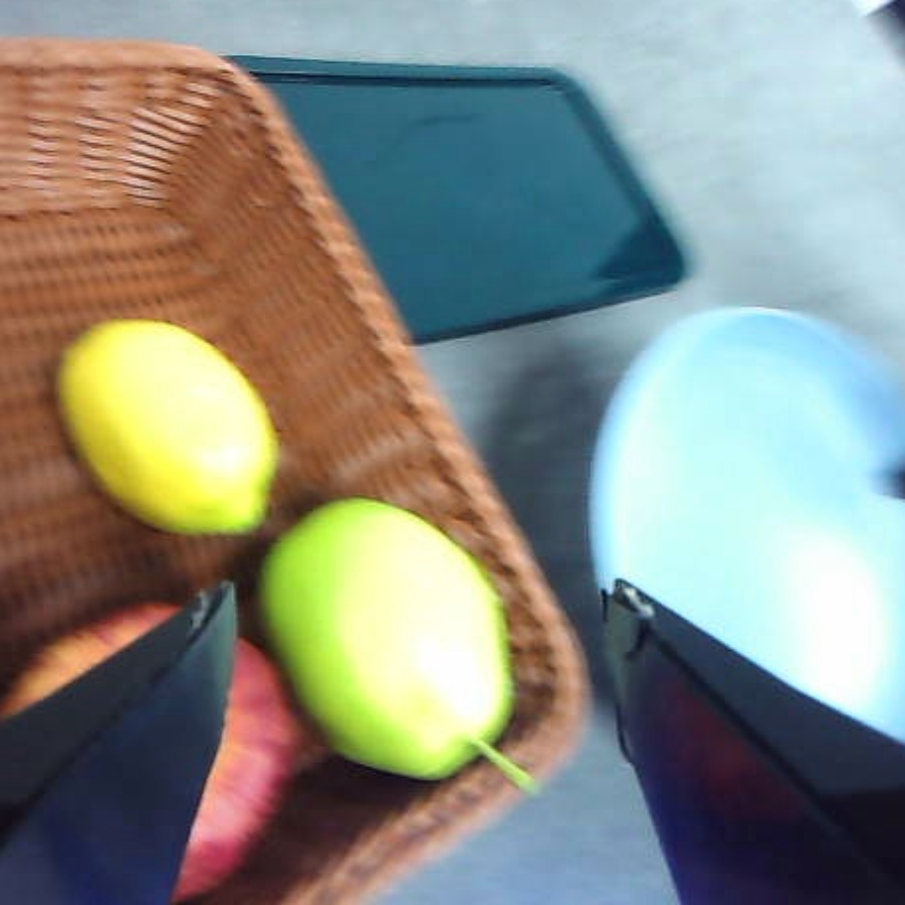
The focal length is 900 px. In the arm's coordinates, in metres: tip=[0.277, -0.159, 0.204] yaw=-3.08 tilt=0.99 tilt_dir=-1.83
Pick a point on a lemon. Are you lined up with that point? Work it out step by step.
Lemon: pixel (167, 424)
Going straight down, the gripper lands at: (166, 813)
Gap right in the image ≈ -0.026 m
Gap up in the image ≈ 0.102 m
Image right, in the arm's axes = (cos(yaw), sin(yaw)) = (cos(-3.08), sin(-3.08)) = (-0.998, -0.062)
Image up, in the arm's axes = (-sin(yaw), cos(yaw)) = (0.062, -0.998)
Move = gap right × image right + gap up × image up = -0.026 × (-0.998, -0.062) + 0.102 × (0.062, -0.998) = (0.032, -0.100) m
New position = tip + move = (0.277, -0.159) + (0.032, -0.100) = (0.309, -0.259) m
Length of the move = √(0.032² + (-0.100)²) = 0.105 m
Lined up (within 0.02 m)? 0.105 ≥ 0.02, so no
